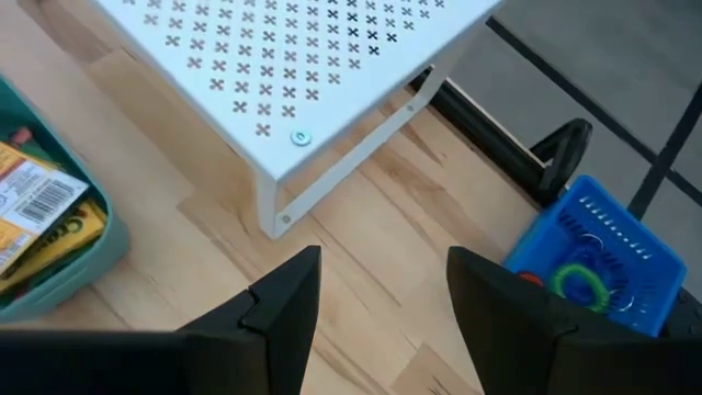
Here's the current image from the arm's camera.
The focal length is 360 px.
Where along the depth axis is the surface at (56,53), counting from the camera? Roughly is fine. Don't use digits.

thirty centimetres

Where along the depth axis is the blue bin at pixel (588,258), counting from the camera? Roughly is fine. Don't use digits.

thirty-three centimetres

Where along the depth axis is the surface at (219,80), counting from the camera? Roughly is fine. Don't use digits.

seventeen centimetres

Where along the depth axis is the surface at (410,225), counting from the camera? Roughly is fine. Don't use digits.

thirty-two centimetres

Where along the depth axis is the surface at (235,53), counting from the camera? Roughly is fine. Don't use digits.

eighteen centimetres

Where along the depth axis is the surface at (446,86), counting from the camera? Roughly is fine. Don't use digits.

thirty-six centimetres

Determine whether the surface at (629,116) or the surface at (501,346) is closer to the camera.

the surface at (501,346)

